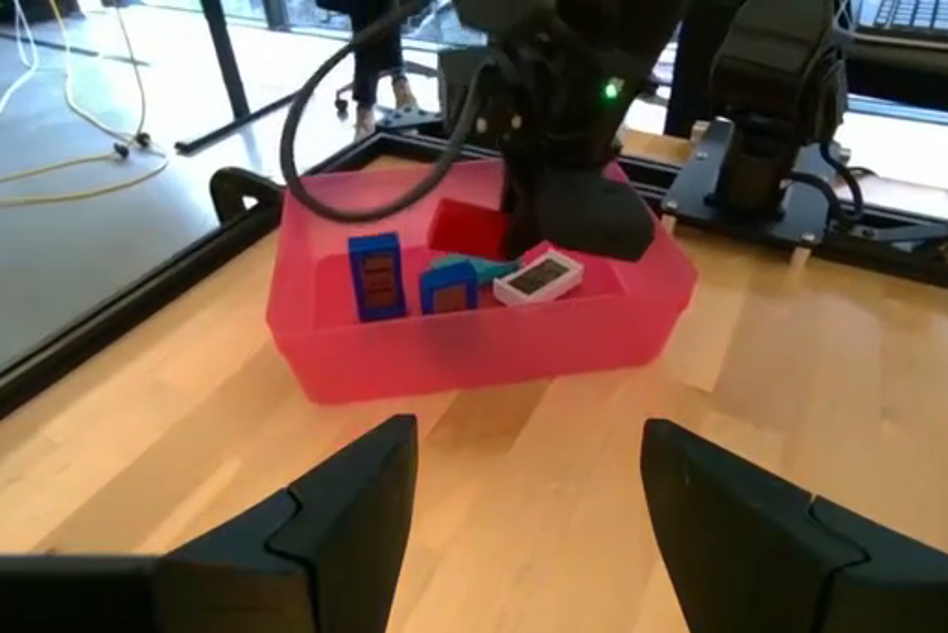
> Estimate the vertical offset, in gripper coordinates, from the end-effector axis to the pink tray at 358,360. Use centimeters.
Move the gripper 7.5 centimeters down.
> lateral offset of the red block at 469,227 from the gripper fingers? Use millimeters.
Best guess: 13 millimeters left.
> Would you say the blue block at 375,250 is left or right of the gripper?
That's left.
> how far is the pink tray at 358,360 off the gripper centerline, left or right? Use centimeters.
About 7.7 centimeters left, I think.
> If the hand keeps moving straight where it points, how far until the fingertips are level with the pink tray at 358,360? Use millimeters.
224 millimeters ahead.
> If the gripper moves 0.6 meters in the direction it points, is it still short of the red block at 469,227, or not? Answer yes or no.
no
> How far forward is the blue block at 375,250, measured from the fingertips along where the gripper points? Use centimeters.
29.0 centimeters forward.
